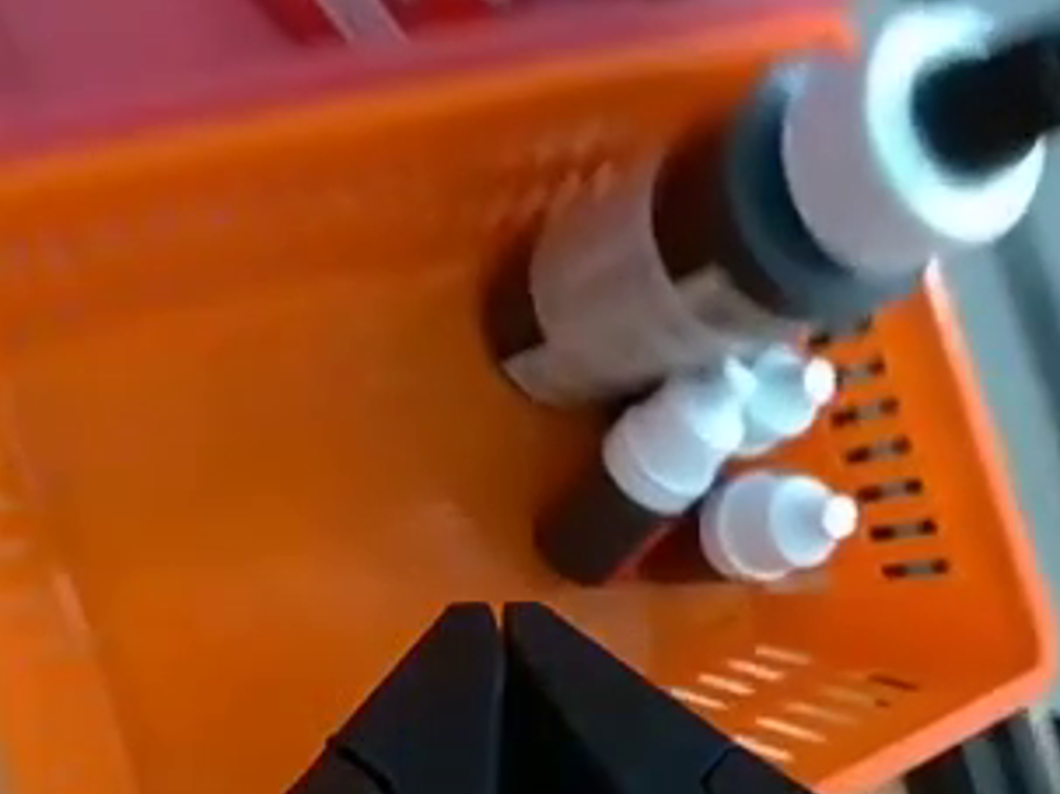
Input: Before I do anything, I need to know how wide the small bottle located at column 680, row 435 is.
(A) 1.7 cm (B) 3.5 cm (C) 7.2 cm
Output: A
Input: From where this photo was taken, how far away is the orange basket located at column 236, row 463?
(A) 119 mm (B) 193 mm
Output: B
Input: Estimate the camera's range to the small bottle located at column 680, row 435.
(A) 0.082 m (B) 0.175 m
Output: B
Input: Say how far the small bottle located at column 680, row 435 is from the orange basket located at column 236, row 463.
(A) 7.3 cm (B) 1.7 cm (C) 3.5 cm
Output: A
